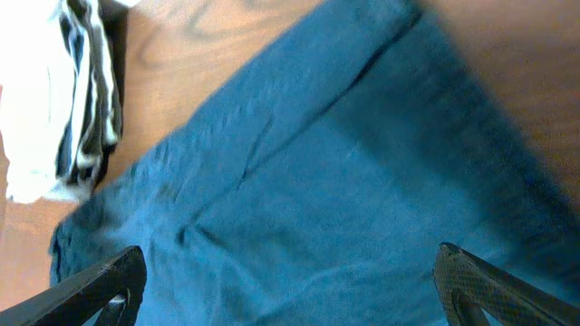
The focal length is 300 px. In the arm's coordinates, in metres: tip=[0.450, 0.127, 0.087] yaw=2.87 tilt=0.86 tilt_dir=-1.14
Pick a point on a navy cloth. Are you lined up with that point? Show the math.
Navy cloth: at (349, 161)
Spot straight below the gripper: (386, 247)
Offset right in the image ≈ -0.021 m
Offset up in the image ≈ 0.052 m
Image right, in the arm's axes = (cos(yaw), sin(yaw)) = (cos(2.87), sin(2.87)) = (-0.963, 0.268)
Image up, in the arm's axes = (-sin(yaw), cos(yaw)) = (-0.268, -0.963)
Move = offset right × image right + offset up × image up = -0.021 × (-0.963, 0.268) + 0.052 × (-0.268, -0.963) = (0.006, -0.056) m
New position = tip + move = (0.450, 0.127) + (0.006, -0.056) = (0.456, 0.071) m
Length of the move = √(0.006² + (-0.056)²) = 0.056 m
Lined up (within 0.02 m)? 0.056 ≥ 0.02, so no
